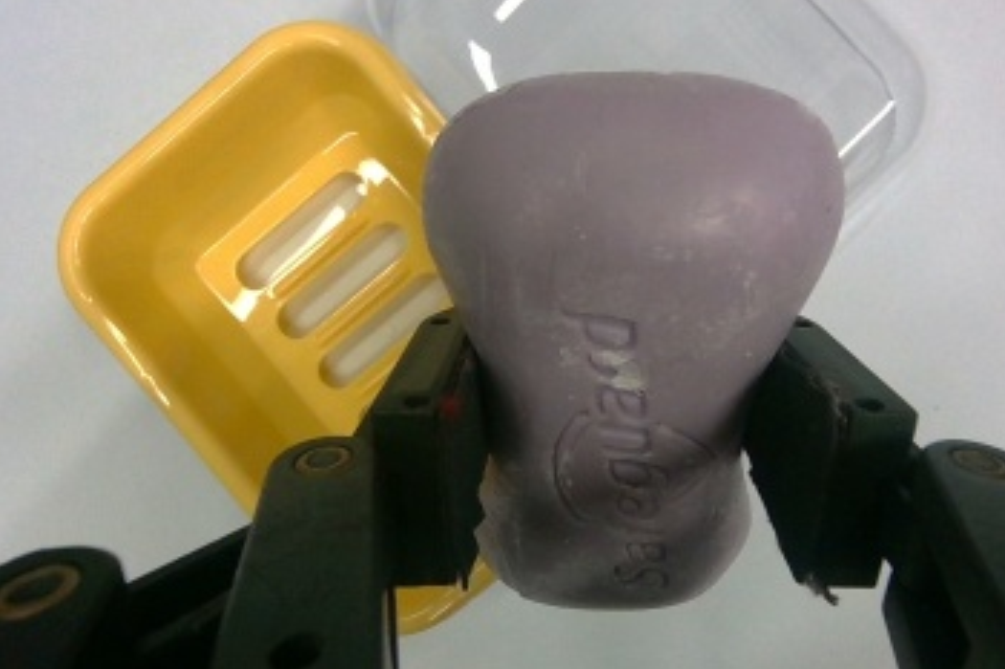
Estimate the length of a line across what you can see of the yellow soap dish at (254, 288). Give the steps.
Physical size ≈ 9.1 cm
Opposite edges: (135, 378), (440, 120)
Apparent size = sqrt((440 - 135)^2 + (378 - 120)^2) = 399 px
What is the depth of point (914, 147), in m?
0.17
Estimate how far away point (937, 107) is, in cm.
17.1
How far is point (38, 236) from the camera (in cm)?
17.6
